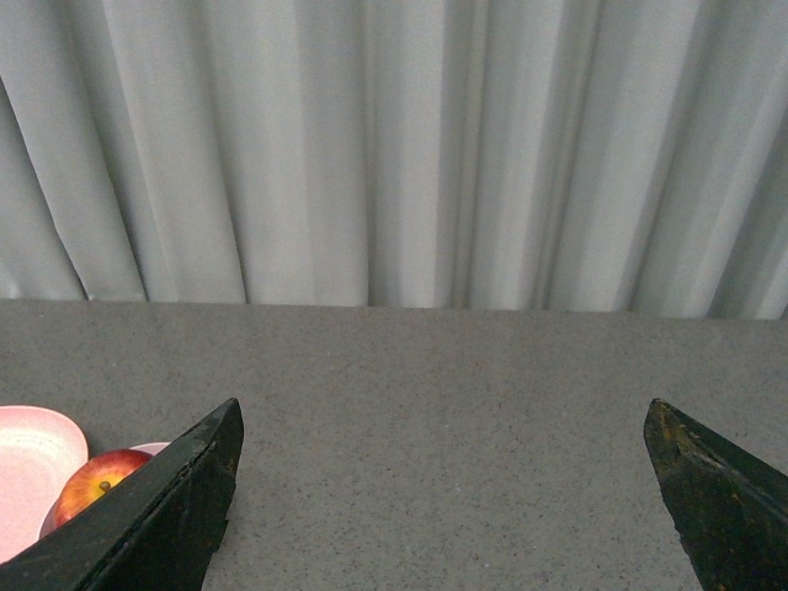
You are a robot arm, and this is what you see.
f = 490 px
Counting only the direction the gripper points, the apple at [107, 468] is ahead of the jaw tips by 16.0 cm.
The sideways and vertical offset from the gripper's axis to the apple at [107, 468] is 21.0 cm to the left and 20.3 cm down.
